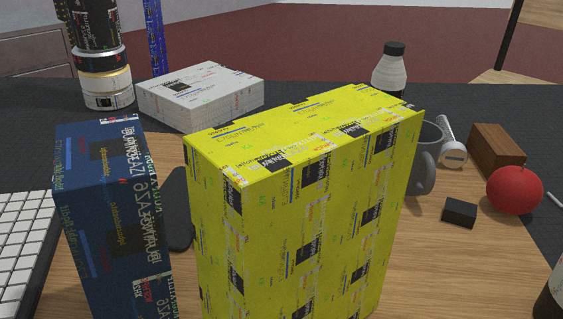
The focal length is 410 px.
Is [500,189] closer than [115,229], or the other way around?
[115,229]

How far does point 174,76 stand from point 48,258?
0.410 metres

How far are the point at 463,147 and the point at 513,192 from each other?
0.114 meters

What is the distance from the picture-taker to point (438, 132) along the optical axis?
0.540m

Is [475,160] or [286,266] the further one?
[475,160]

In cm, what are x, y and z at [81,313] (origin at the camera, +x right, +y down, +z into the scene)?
(-18.4, 14.1, 37.8)

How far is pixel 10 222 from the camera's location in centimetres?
45.6

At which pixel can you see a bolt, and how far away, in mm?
(451, 147), 585 mm

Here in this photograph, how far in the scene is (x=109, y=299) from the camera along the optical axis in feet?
1.018

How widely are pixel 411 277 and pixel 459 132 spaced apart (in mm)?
364

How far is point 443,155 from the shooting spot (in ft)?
1.941

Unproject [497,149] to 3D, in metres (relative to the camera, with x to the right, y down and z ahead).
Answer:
(0.299, -0.014, 0.567)

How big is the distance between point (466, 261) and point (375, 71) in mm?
302

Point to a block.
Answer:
[459,212]

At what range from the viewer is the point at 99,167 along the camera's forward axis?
10.76 inches

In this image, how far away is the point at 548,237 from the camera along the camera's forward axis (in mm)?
485

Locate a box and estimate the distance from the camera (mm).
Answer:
(300, 205), 237 mm

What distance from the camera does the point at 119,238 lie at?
0.286 metres

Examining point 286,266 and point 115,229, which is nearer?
point 286,266

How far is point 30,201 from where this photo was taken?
484 mm
